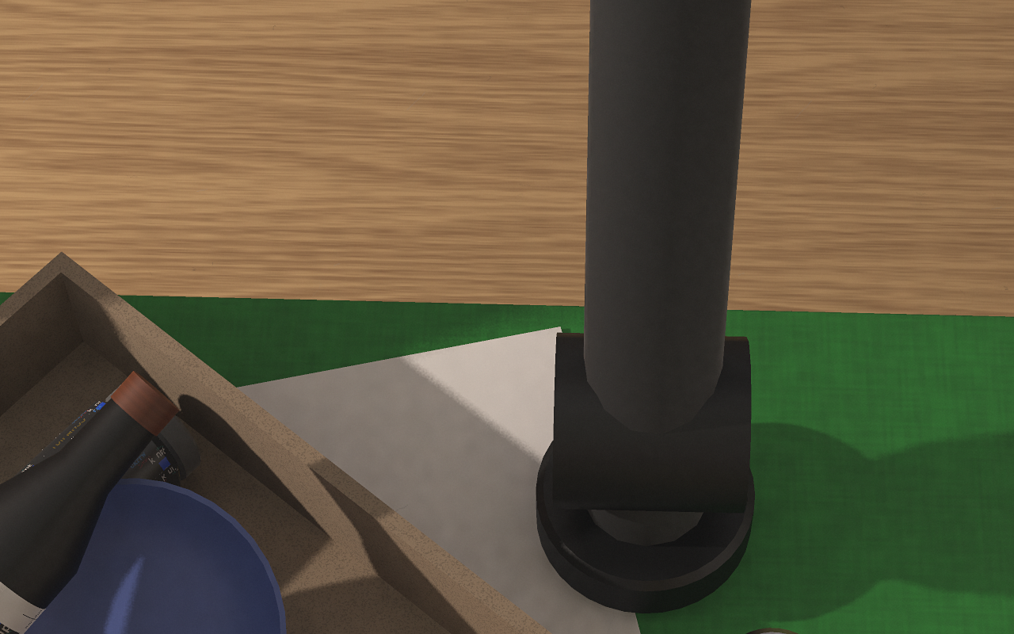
<question>Tell me the distance between the camera and the spot at pixel column 551, row 379. (Unit: m)</question>
<answer>1.3</answer>
<question>So how far away from us is the spot at pixel column 56, row 525 in this picture? (Unit: m)</question>
<answer>1.1</answer>
<question>Camera-to-spot at pixel column 9, row 285 range? (Unit: m)</question>
<answer>2.1</answer>
<question>what is distance of the spot at pixel column 844, row 126 to the camera
(Unit: m)</question>
<answer>2.2</answer>
<question>Say how far the spot at pixel column 551, row 379 is from the spot at pixel column 56, row 525. (Unit: m)</question>
<answer>0.3</answer>
<question>how far is it the spot at pixel column 286, row 78 to the spot at pixel column 844, row 126
(Unit: m)</question>
<answer>0.5</answer>
